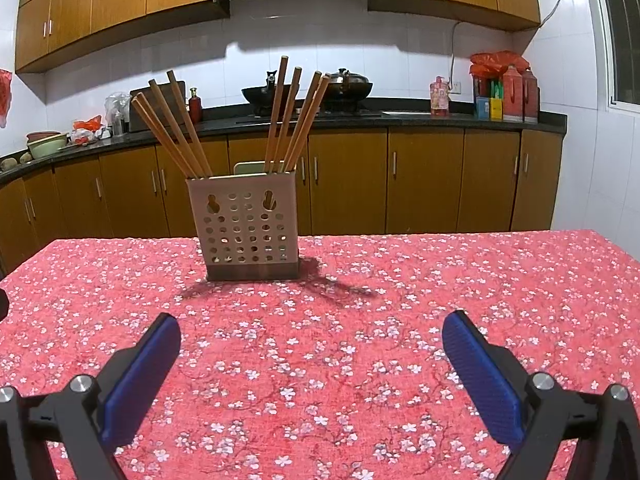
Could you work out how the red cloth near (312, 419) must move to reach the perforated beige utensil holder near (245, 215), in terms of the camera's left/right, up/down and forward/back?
8.1 cm left, 16.4 cm up, 16.6 cm forward
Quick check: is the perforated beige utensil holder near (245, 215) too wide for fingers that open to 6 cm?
Yes
